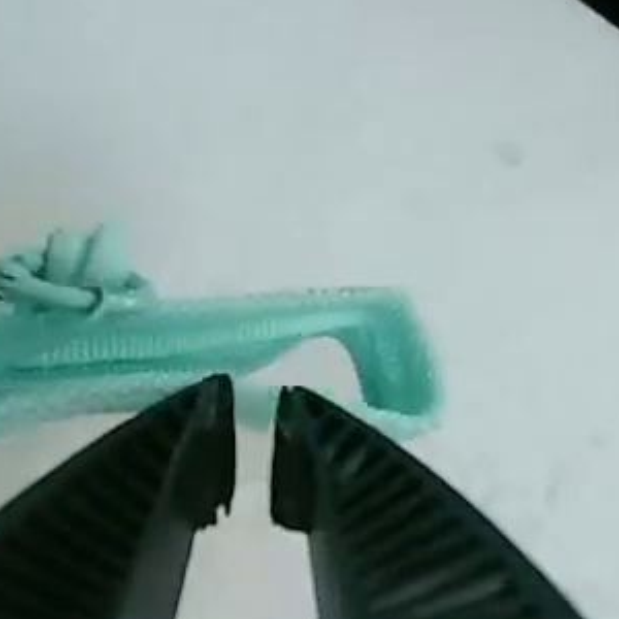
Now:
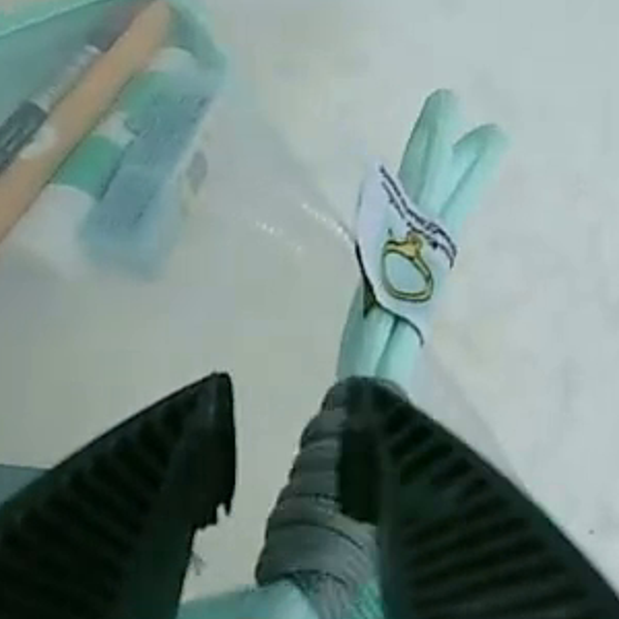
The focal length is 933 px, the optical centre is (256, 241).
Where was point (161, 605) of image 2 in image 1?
on the gripper
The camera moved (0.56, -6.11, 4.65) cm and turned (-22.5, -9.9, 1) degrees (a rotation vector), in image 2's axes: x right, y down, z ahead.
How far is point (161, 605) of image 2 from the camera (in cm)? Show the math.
Same point in image 1: it moves with the camera, so can't triangulate
Depth ≈ 10.8 cm
